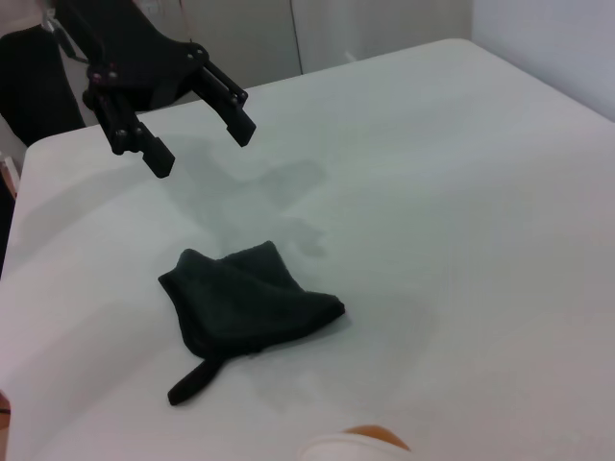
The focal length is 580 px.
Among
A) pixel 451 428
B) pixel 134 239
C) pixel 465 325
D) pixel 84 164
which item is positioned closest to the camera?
pixel 451 428

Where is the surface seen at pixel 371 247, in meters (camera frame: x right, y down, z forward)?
(0.047, 0.012, 0.479)

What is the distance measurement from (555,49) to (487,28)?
136mm

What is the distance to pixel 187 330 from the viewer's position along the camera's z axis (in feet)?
1.40

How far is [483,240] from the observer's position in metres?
0.47

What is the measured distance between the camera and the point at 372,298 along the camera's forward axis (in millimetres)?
433

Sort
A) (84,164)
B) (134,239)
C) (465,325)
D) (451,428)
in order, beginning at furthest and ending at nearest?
(84,164) → (134,239) → (465,325) → (451,428)

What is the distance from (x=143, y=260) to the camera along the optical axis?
508 mm

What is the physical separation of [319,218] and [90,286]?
0.20 m

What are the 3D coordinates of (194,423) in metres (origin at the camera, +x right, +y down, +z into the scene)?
(-0.075, 0.120, 0.369)

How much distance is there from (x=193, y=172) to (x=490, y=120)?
317 millimetres

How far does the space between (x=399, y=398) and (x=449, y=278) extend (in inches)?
4.49

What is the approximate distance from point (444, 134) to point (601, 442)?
354 mm

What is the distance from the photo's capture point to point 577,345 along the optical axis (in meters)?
0.38

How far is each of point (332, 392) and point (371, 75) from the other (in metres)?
0.48

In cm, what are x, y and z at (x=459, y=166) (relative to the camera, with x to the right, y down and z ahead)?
(13.9, -6.3, 55.5)

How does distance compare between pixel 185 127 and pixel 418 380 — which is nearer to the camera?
pixel 418 380

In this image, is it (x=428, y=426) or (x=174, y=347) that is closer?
(x=428, y=426)

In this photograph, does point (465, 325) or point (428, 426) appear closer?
point (428, 426)

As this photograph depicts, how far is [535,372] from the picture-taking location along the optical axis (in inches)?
14.40

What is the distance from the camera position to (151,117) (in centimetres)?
73.5

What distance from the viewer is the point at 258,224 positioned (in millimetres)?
527

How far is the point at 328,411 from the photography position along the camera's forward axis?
362 millimetres
